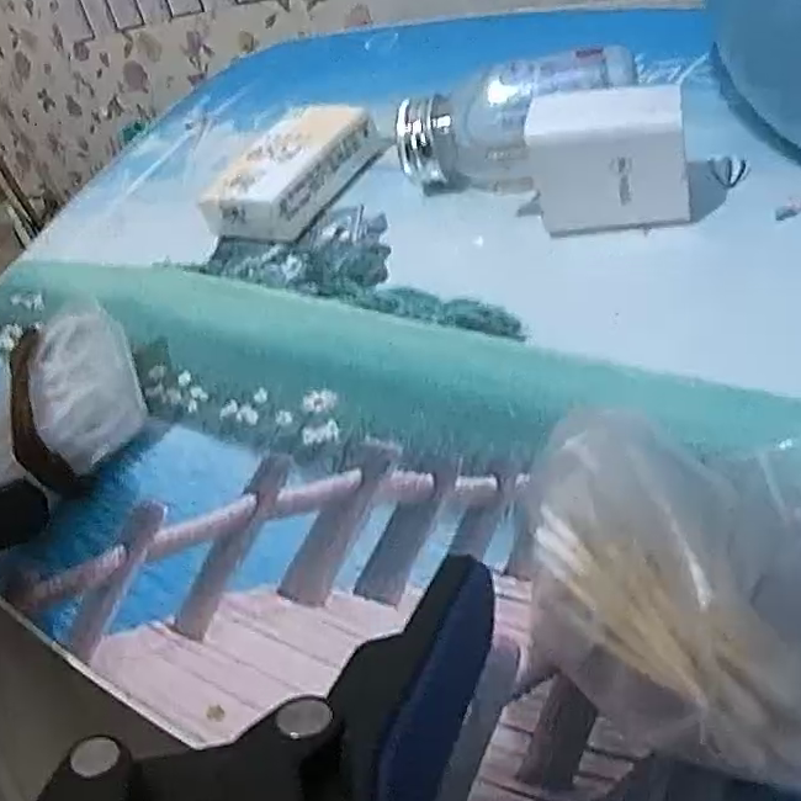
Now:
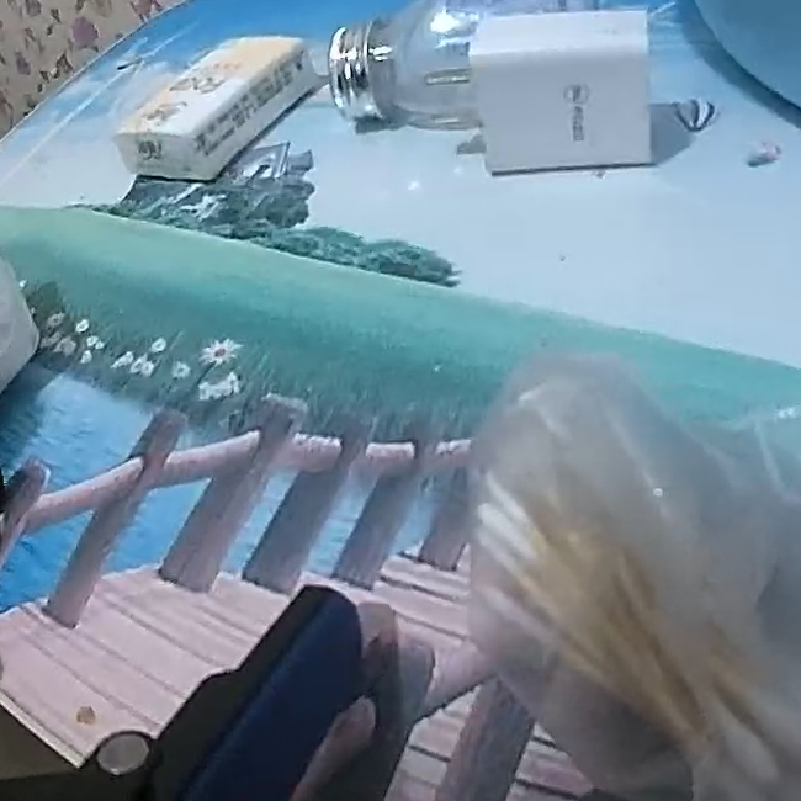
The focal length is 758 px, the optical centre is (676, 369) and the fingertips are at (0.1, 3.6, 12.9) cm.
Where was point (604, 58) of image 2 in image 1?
[644, 134]
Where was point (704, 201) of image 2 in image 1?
[737, 254]
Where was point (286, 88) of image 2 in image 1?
[355, 153]
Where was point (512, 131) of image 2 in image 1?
[565, 197]
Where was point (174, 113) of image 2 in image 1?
[255, 182]
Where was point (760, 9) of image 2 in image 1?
[782, 77]
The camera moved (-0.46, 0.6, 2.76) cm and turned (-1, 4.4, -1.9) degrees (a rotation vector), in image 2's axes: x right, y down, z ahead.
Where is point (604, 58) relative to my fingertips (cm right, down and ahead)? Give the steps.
In image 1: (644, 134)
Lens distortion: too large to triangulate
Depth ~ 16.9 cm
Right of the camera ~ -1.7 cm
Down from the camera ~ -7.4 cm
From the fingertips = (right, down, depth) - fingertips = (-1.7, -7.4, 16.9) - (0.1, 3.6, 12.9) = (-1.8, -11.0, 4.0) cm
Between the fingers? no
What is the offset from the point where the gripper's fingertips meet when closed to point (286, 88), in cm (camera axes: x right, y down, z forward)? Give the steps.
In image 1: (355, 153)
Lens distortion: too large to triangulate
Depth ~ 22.4 cm
Right of the camera ~ -13.5 cm
Down from the camera ~ -9.8 cm
From the fingertips = (right, down, depth) - fingertips = (-13.5, -9.8, 22.4) - (0.1, 3.6, 12.9) = (-13.6, -13.4, 9.5) cm
Between the fingers? no
